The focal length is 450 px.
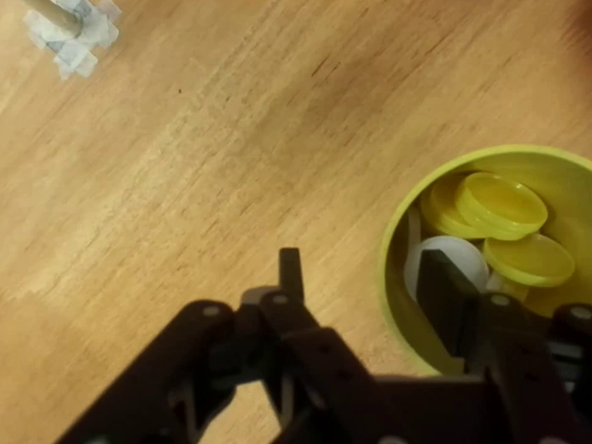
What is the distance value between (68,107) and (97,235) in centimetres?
7.0

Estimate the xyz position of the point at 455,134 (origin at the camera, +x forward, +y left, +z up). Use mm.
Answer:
(214, -74, 41)

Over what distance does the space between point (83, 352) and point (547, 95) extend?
0.271m

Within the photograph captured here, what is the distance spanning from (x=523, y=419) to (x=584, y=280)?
10.6 centimetres

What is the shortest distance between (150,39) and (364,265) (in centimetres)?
15.7

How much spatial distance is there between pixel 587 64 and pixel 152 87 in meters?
0.202

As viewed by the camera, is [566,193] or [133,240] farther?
[133,240]

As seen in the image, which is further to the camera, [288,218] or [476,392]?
[288,218]

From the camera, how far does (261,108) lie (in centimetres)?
22.4

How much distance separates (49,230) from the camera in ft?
0.808

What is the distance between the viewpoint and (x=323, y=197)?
22.5 cm

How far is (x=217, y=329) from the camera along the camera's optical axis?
0.110 metres

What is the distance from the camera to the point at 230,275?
0.773 ft

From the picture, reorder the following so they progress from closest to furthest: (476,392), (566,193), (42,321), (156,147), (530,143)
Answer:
(476,392) → (566,193) → (530,143) → (156,147) → (42,321)

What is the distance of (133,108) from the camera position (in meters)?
0.232

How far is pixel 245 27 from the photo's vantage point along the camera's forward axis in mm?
220

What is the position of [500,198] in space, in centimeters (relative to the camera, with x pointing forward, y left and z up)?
(16.1, -7.1, 0.8)

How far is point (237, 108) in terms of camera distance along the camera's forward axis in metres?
0.225

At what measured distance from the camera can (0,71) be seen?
0.240 m

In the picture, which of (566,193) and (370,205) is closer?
(566,193)

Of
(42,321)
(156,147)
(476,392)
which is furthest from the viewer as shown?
(42,321)

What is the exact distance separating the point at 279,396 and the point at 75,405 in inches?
7.88

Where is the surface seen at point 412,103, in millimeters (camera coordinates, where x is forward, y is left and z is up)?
(214, -54, 55)
